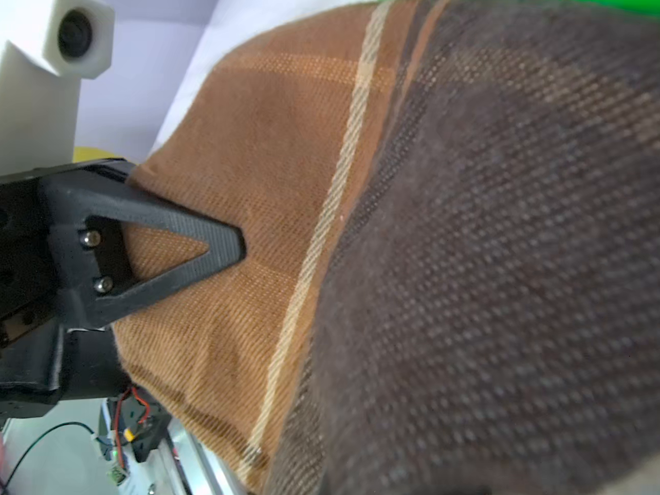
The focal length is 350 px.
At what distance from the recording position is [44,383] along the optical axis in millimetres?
333

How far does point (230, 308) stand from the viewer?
6.25 inches

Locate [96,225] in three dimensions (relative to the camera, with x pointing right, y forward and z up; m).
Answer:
(-0.108, 0.177, 0.010)

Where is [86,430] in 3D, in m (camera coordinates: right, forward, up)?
(-0.299, 0.472, -0.213)

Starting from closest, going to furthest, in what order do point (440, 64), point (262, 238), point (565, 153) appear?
point (565, 153)
point (440, 64)
point (262, 238)

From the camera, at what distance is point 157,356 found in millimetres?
181

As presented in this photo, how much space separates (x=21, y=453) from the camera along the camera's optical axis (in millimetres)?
609

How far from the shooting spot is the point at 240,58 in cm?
17.5

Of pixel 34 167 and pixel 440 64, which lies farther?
pixel 34 167

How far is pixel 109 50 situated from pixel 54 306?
0.120 metres

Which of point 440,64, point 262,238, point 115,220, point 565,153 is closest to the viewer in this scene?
point 565,153

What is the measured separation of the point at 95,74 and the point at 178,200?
71 mm

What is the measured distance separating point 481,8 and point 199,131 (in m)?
0.142

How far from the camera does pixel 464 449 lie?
0.156ft

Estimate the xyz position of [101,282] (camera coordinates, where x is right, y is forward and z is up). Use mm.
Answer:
(-106, 178, -15)

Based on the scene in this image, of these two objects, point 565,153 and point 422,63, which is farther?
point 422,63

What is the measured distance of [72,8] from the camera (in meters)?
0.162

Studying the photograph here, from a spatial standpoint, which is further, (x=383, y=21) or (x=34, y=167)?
(x=34, y=167)

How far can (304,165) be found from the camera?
144 millimetres

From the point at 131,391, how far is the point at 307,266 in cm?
34.1

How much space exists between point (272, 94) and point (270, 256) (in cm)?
6.8

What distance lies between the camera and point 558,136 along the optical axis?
5.7 cm

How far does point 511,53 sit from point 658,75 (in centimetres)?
2.6
